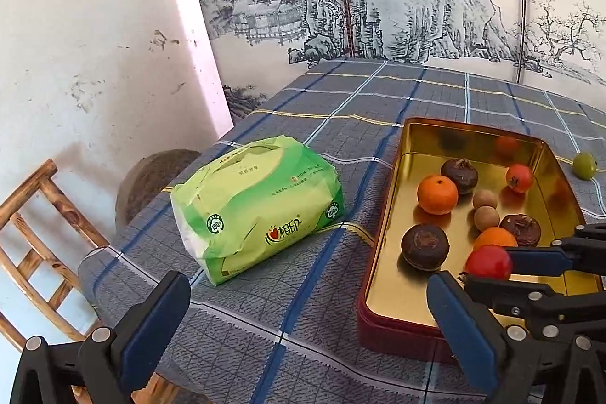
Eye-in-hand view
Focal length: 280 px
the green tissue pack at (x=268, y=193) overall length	5.4 inches
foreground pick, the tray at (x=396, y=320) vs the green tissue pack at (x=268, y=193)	the tray
